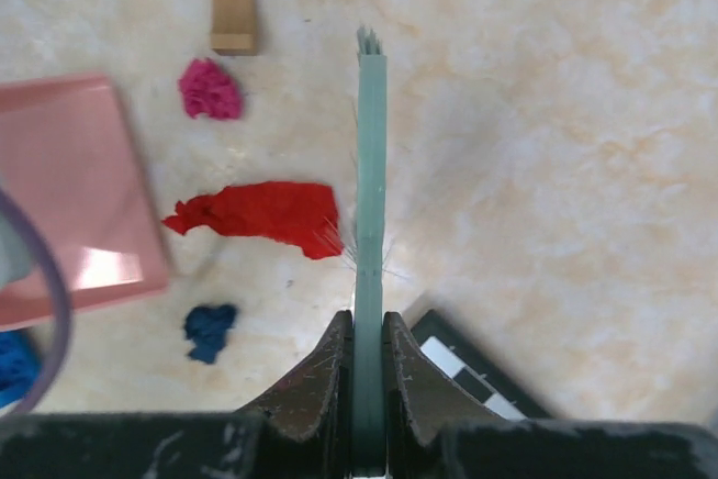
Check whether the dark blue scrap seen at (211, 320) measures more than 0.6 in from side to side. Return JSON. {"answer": true}
